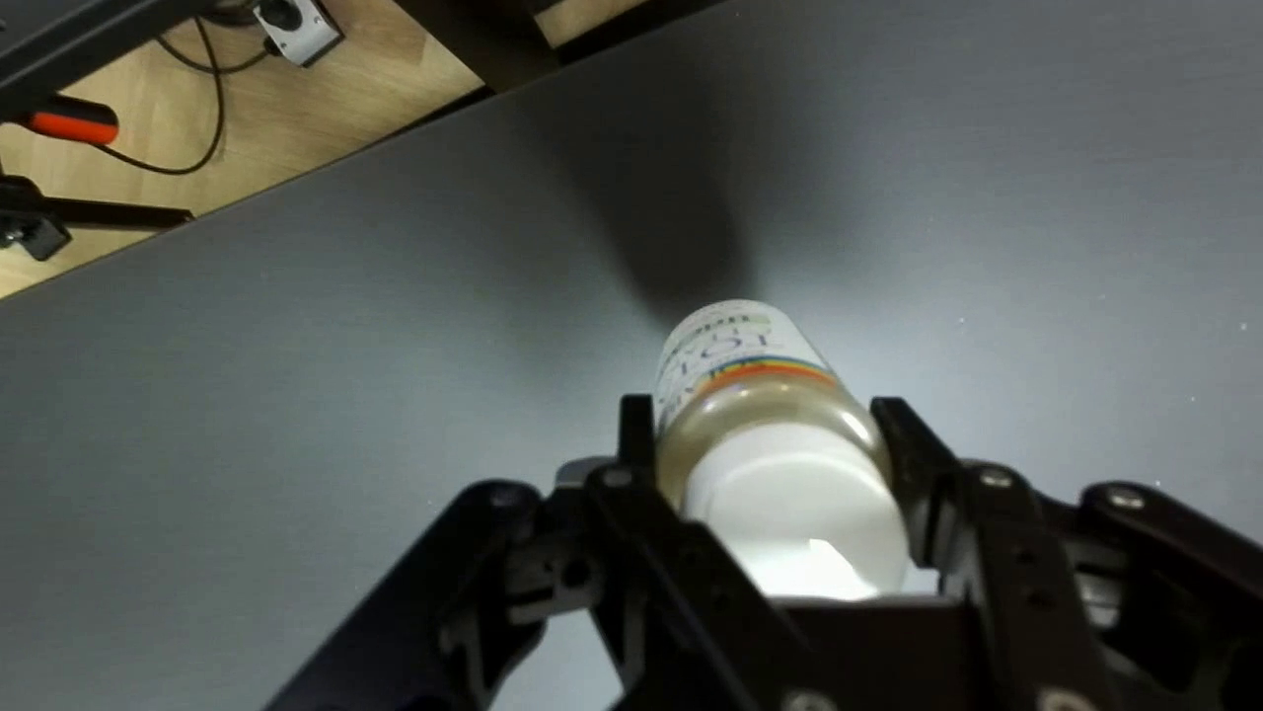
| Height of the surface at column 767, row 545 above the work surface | 0.175 m. |
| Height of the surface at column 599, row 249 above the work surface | 0.000 m. |
